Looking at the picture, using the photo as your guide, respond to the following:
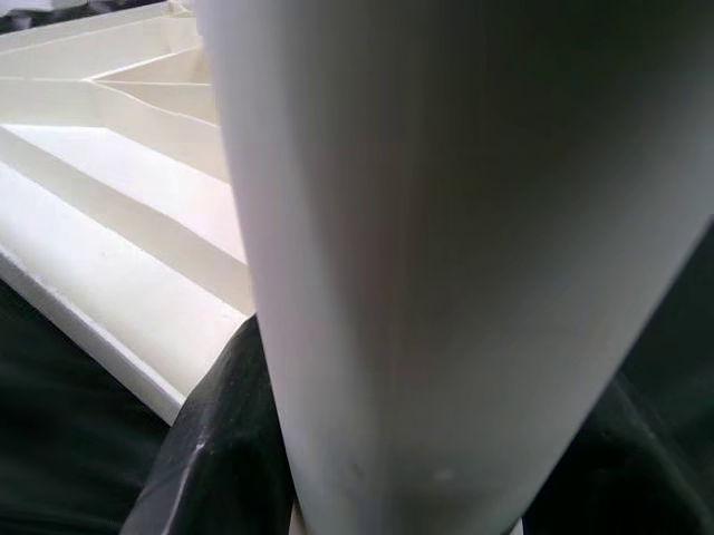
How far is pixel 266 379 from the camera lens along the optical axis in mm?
62

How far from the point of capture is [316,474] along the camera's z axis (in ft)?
0.198

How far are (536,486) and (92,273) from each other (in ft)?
0.630

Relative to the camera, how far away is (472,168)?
4.5 centimetres

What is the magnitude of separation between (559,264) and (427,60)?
0.027 metres

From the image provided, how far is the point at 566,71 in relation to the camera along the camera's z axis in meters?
0.041

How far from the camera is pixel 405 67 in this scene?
0.042m

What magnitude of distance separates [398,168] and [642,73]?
2.4cm

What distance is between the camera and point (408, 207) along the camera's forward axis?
0.157 feet

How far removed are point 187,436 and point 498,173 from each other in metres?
0.049

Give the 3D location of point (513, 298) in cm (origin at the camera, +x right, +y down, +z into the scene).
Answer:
(1.8, 0.4, 5.2)

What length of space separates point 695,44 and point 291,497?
0.235 ft

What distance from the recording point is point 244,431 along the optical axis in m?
0.057

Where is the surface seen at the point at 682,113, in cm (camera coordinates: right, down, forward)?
(3.3, -1.5, 4.6)

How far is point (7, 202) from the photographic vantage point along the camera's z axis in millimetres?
233

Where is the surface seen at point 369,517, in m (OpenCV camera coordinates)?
(0.002, 0.034, 0.059)

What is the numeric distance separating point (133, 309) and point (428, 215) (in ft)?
0.525

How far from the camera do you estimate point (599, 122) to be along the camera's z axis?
0.143 ft
